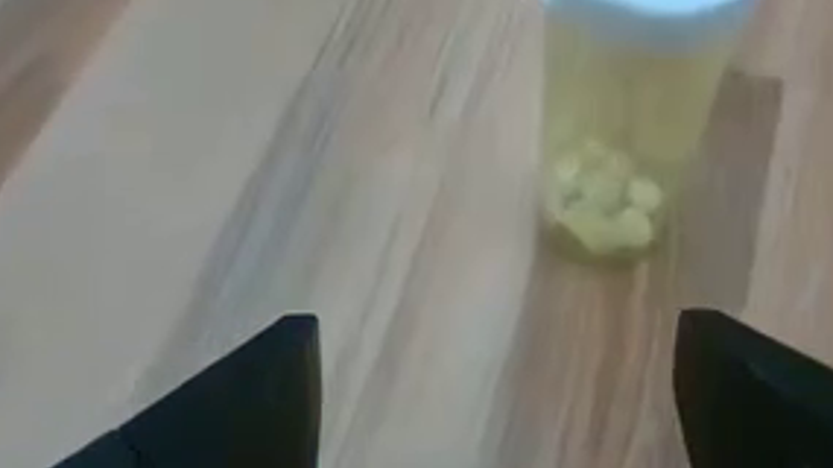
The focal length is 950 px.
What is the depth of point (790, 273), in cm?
16.3
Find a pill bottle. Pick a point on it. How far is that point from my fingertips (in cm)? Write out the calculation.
Where the fingertips would meet: at (510, 358), depth ≈ 11.0 cm
Pill bottle: at (647, 62), depth ≈ 12.4 cm
Forward = object depth - fingertip depth = 12.4 - 11.0 = 1.4 cm
Right of the fingertips ≈ 1.9 cm
Down from the fingertips ≈ -3.6 cm
Total distance = sqrt(forward^2 + right^2 + down^2) = sqrt(1.4^2 + 1.9^2 + (-3.6)^2) = 4.3 cm
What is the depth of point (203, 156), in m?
0.18
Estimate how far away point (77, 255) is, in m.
0.17
